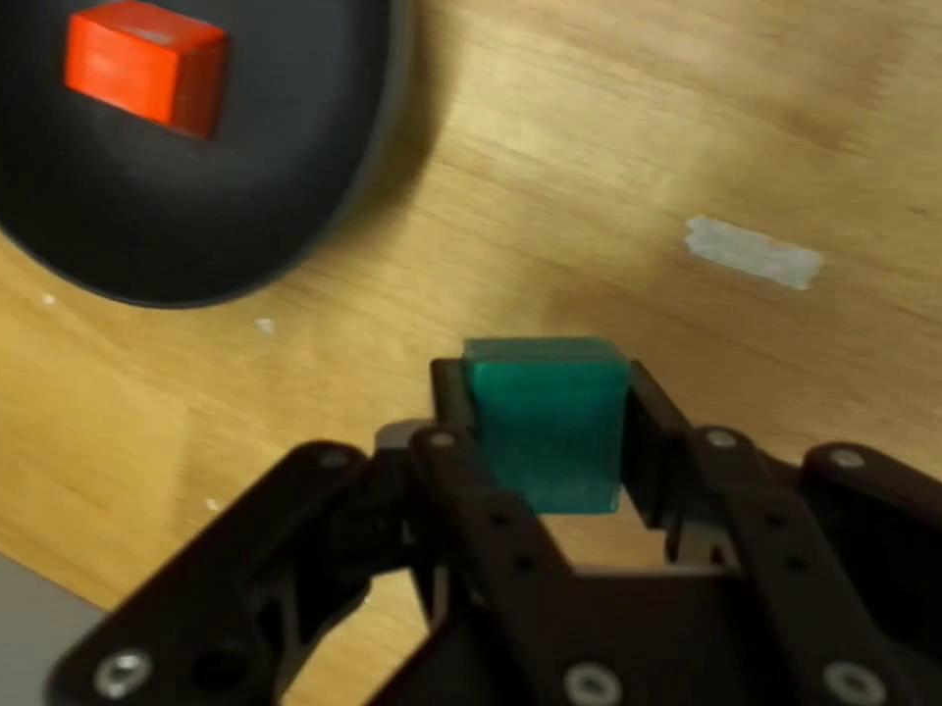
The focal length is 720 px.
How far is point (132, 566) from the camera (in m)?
0.364
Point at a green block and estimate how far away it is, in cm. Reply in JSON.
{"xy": [553, 432], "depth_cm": 15.2}
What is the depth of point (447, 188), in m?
0.254
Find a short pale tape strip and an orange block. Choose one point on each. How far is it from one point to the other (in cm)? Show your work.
Short pale tape strip: pixel (754, 254), depth ≈ 22.9 cm
Orange block: pixel (127, 63), depth ≈ 24.1 cm
Offset in the image plane ≈ 21.4 cm
Depth offset = 24.1 − 22.9 = 1.2 cm
Distance = √(offset in the image plane² + depth offset²) = √(21.4² + 1.2²) = 21.4 cm
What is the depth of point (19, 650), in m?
0.353
